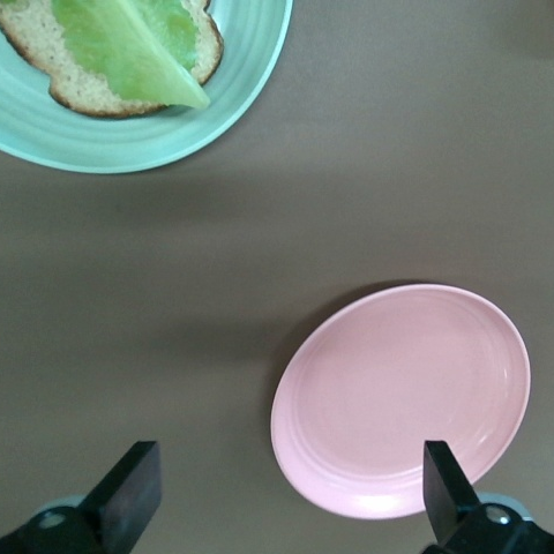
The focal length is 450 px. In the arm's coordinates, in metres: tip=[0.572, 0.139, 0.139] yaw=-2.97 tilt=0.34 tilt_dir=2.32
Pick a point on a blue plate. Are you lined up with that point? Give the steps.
Blue plate: at (0, 103)
Where the gripper would land: (263, 298)
Gap right in the picture ≈ -0.125 m
Gap up in the picture ≈ 0.124 m
Picture right, in the arm's axes = (cos(yaw), sin(yaw)) = (cos(-2.97), sin(-2.97)) = (-0.985, -0.171)
Picture up, in the arm's axes = (-sin(yaw), cos(yaw)) = (0.171, -0.985)
Move = gap right × picture right + gap up × picture up = -0.125 × (-0.985, -0.171) + 0.124 × (0.171, -0.985) = (0.144, -0.101) m
Target = tip + move = (0.572, 0.139) + (0.144, -0.101) = (0.716, 0.038) m
Distance to move = √(0.144² + (-0.101)²) = 0.176 m
Lined up (within 0.02 m)? 0.176 ≥ 0.02, so no
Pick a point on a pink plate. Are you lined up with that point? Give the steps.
Pink plate: at (416, 364)
Where the gripper would land: (263, 298)
Gap right in the picture ≈ 0.111 m
Gap up in the picture ≈ -0.064 m
Picture right, in the arm's axes = (cos(yaw), sin(yaw)) = (cos(-2.97), sin(-2.97)) = (-0.985, -0.171)
Picture up, in the arm's axes = (-sin(yaw), cos(yaw)) = (0.171, -0.985)
Move = gap right × picture right + gap up × picture up = 0.111 × (-0.985, -0.171) + (-0.064) × (0.171, -0.985) = (-0.120, 0.044) m
Target = tip + move = (0.572, 0.139) + (-0.120, 0.044) = (0.452, 0.183) m
Distance to move = √((-0.120)² + 0.044²) = 0.128 m
Lined up (within 0.02 m)? 0.128 ≥ 0.02, so no
